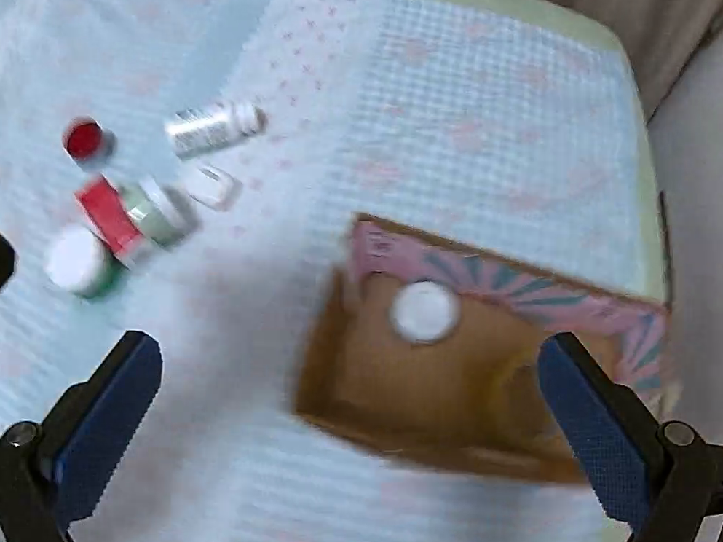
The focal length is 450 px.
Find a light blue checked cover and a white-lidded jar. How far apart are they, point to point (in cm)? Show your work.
Light blue checked cover: pixel (456, 92), depth ≈ 54.8 cm
White-lidded jar: pixel (423, 312), depth ≈ 37.6 cm
Gap in the image plane ≈ 24.7 cm
Depth gap = 54.8 − 37.6 = 17.2 cm
Total distance = √(gap in the image plane² + depth gap²) = √(24.7² + 17.2²) = 30.1 cm
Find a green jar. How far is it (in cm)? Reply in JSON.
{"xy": [157, 212], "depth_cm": 42.9}
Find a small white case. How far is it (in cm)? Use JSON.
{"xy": [213, 186], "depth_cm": 48.2}
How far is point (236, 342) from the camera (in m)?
0.412
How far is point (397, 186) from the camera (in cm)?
48.6
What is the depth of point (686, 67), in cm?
65.7
